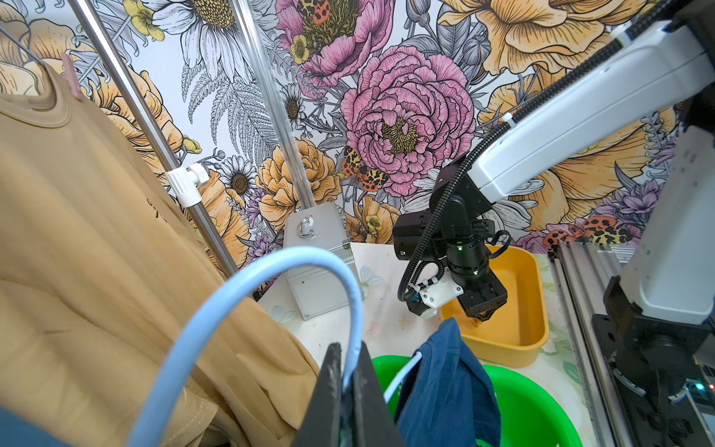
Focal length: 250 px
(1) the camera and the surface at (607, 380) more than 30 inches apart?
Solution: nope
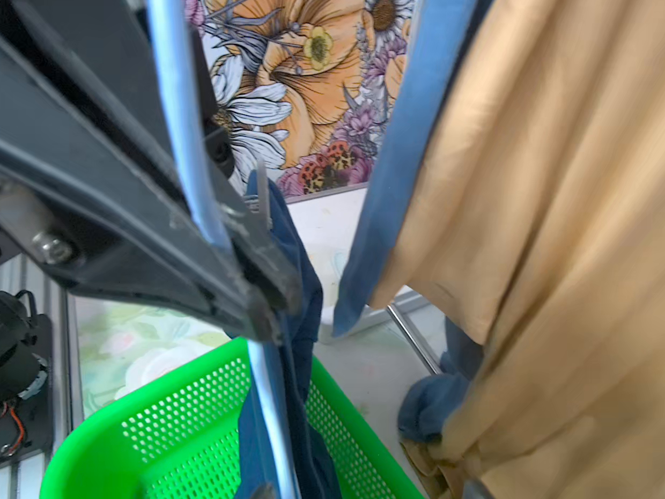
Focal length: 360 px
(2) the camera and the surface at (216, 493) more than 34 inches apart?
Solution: nope
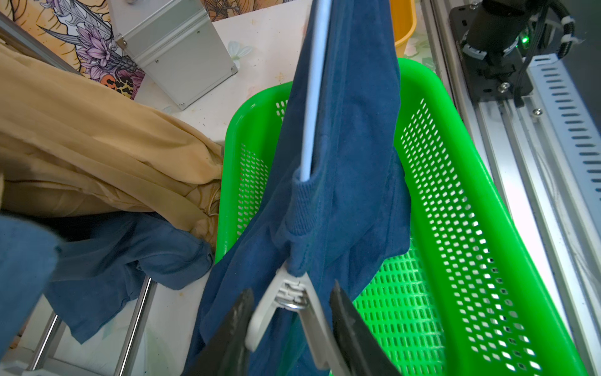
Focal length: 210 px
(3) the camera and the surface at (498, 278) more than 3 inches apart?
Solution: yep
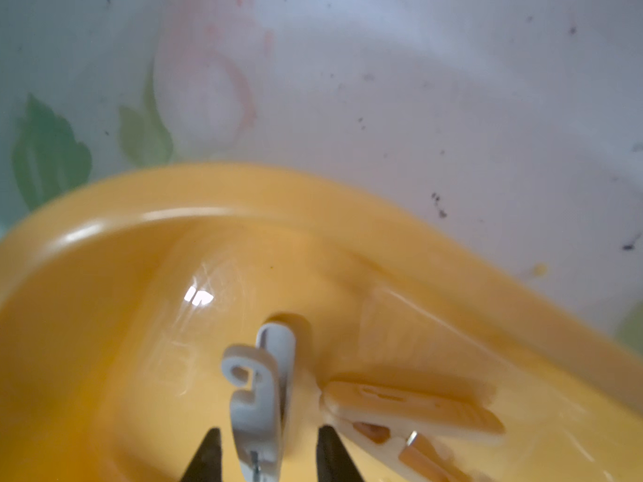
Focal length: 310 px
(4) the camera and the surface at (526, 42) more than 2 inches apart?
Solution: yep
